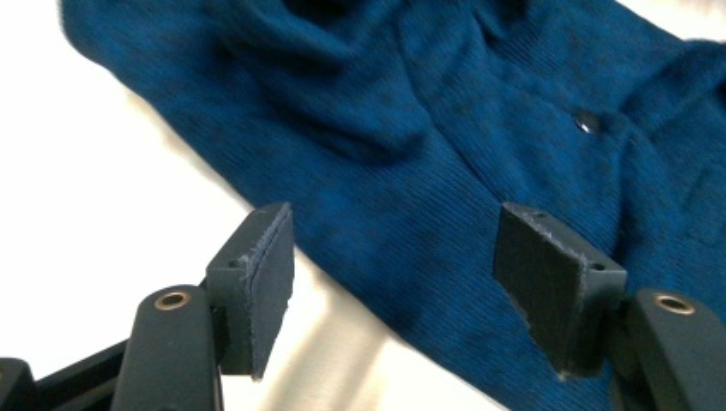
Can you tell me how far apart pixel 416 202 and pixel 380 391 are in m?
0.07

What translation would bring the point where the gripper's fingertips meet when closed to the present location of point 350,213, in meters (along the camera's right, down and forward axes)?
(-0.014, -0.005, 0.018)

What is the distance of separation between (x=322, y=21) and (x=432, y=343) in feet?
0.43

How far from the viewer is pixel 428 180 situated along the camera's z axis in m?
0.13

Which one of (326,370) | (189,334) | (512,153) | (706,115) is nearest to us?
(189,334)

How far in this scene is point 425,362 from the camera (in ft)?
0.44

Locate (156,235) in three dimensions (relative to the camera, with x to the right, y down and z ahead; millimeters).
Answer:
(-74, 11, 132)

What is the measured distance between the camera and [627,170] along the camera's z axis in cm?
16.2

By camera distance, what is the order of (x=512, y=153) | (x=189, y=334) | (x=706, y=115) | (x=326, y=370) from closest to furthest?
(x=189, y=334) < (x=326, y=370) < (x=512, y=153) < (x=706, y=115)

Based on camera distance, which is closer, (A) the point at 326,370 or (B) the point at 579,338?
(B) the point at 579,338

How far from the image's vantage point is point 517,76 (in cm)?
17.0

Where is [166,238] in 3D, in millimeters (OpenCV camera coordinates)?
(-70, 12, 132)

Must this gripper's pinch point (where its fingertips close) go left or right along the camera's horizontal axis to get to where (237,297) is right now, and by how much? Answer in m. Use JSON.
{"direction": "left", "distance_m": 0.032}

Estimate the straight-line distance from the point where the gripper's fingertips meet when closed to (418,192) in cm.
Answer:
2.6

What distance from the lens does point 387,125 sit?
0.465 feet

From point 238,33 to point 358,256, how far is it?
94 millimetres

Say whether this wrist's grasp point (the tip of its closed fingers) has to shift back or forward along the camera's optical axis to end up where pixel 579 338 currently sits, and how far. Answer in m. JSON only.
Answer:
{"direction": "back", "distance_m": 0.046}

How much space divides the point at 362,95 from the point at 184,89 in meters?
0.07

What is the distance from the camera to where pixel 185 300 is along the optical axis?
6.4 centimetres

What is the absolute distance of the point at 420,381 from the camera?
133 mm

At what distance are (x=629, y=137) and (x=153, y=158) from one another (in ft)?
0.66

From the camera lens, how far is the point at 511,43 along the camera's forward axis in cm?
17.5

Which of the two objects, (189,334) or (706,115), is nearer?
(189,334)

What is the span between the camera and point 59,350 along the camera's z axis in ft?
0.39

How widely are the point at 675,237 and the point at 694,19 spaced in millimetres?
145

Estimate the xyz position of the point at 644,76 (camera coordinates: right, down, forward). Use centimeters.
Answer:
(13.6, -6.3, 17.8)
